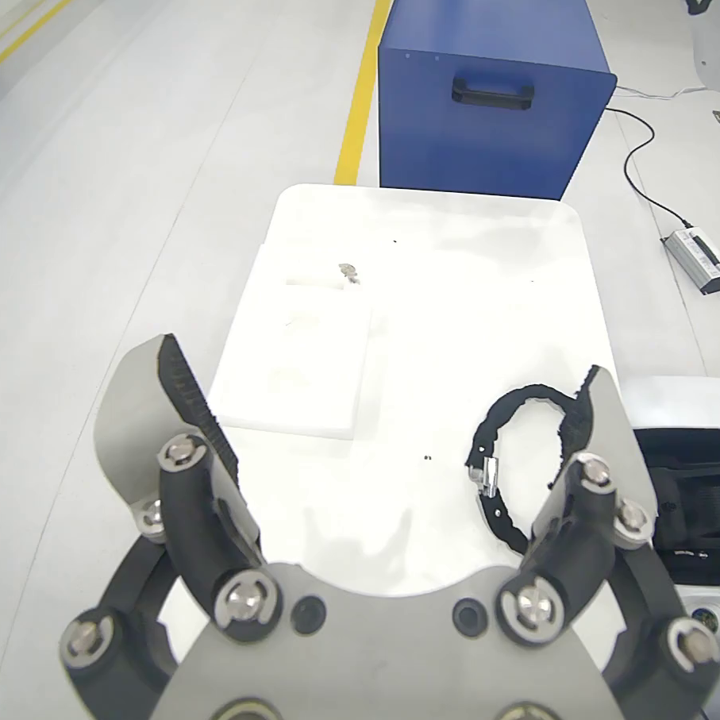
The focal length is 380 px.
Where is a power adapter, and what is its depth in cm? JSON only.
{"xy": [701, 261], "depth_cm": 142.4}
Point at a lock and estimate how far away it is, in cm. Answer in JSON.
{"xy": [490, 477], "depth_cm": 47.3}
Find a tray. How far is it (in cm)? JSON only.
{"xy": [293, 385], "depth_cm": 52.6}
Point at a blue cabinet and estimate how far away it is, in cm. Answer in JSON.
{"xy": [494, 98], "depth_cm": 63.8}
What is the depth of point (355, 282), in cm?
61.4
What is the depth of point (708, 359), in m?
1.299
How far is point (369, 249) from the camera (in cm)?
69.2
